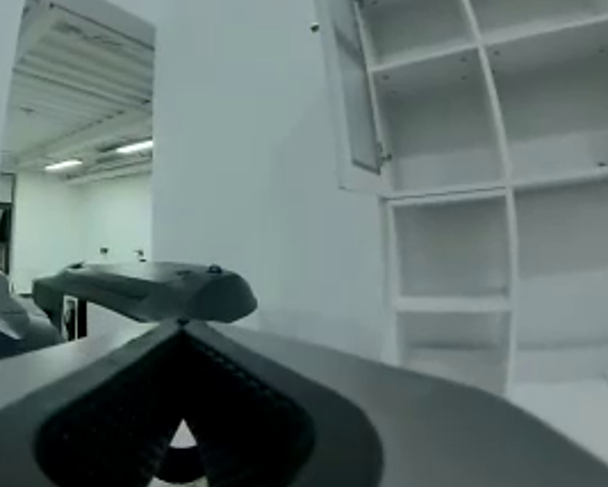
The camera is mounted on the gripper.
> how far between pixel x=319, y=285 and pixel x=217, y=253
(in meters)
roughly 0.46 meters
> Which is at less depth: pixel x=226, y=85 or pixel x=92, y=303?
pixel x=92, y=303
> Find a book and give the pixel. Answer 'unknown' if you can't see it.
unknown
